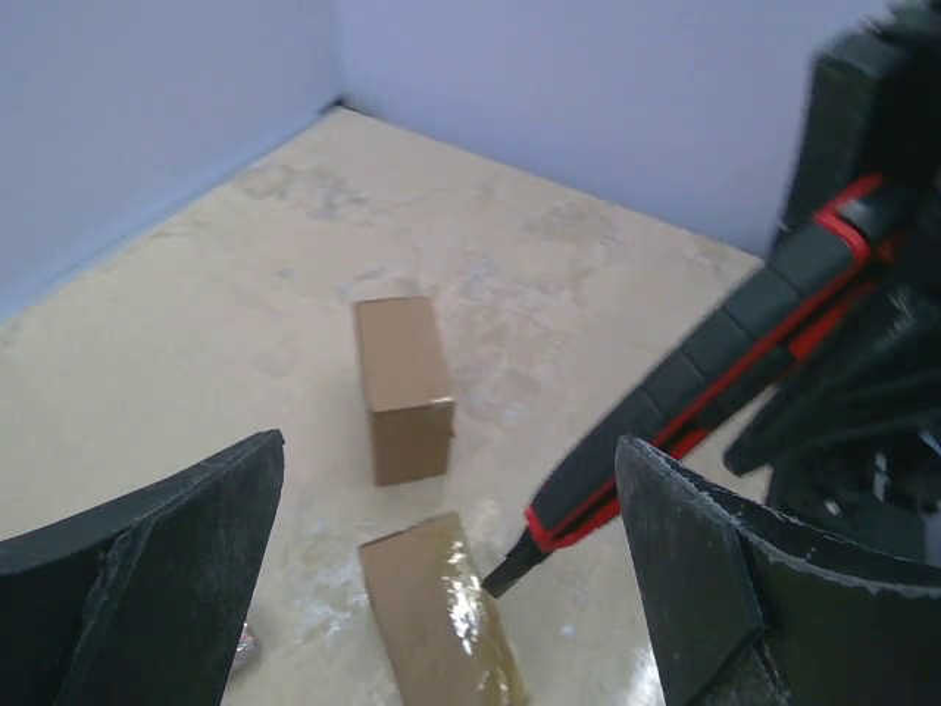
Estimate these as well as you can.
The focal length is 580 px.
If the red-and-black cutter were slid sideways to the nearer side edge of the photo, which edge would it reach, left or right?
Answer:
right
Sweeping sideways from the photo's centre, which direction gets you to the red-and-black cutter before you hit the edge, left or right?
Answer:
right
